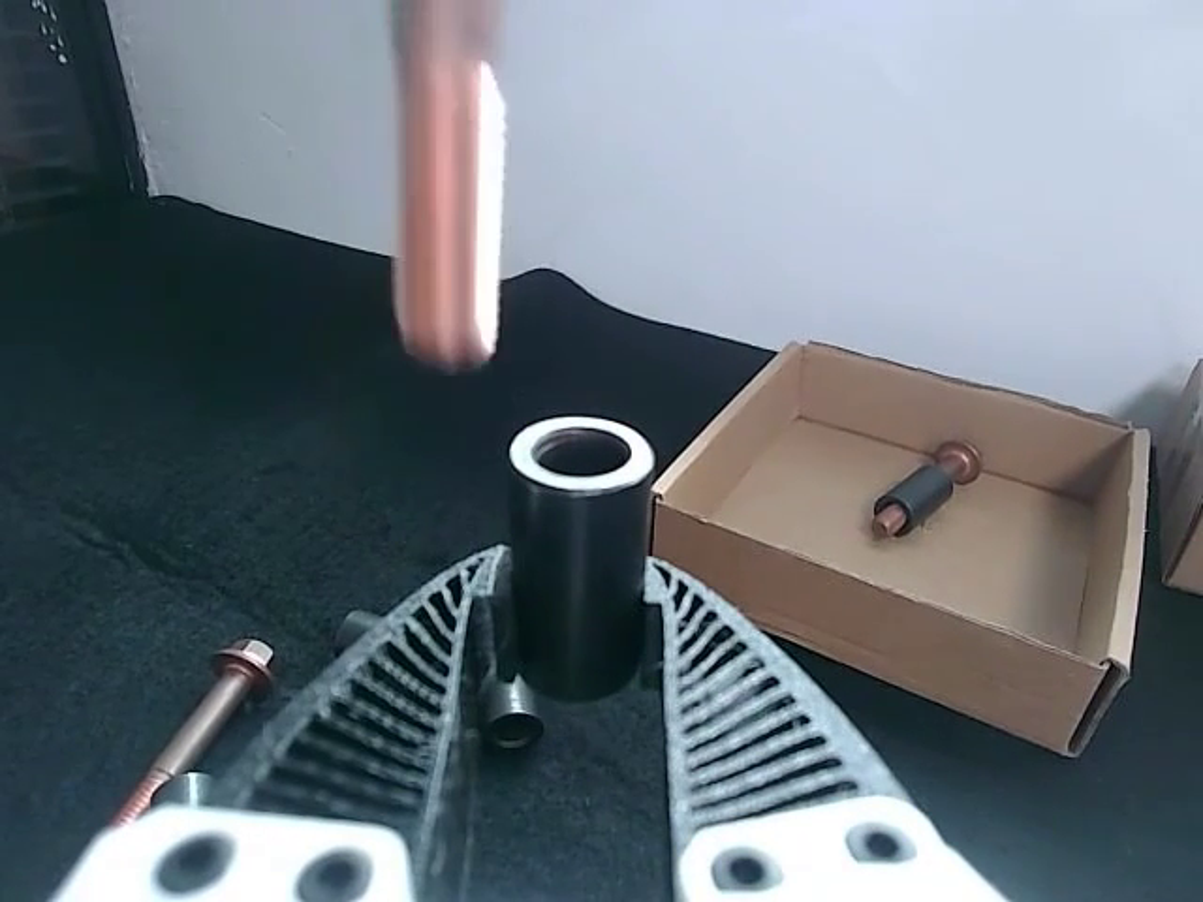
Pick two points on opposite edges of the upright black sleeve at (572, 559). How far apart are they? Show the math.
Physical span ≈ 1.9 cm
Endpoints: (512, 559), (645, 559)
Apparent span = 645 − 512 = 133 px
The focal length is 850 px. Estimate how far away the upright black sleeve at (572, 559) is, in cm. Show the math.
Depth = focal length × physical span / apparent span = 850 × 1.9 / 133 = 12.1 cm
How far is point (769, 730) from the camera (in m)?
0.09
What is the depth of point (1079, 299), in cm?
40.4
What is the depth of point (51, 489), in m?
0.36
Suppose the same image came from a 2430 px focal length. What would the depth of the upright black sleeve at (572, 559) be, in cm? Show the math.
Depth = focal length × physical span / apparent span = 2430 × 1.9 / 133 = 34.7 cm
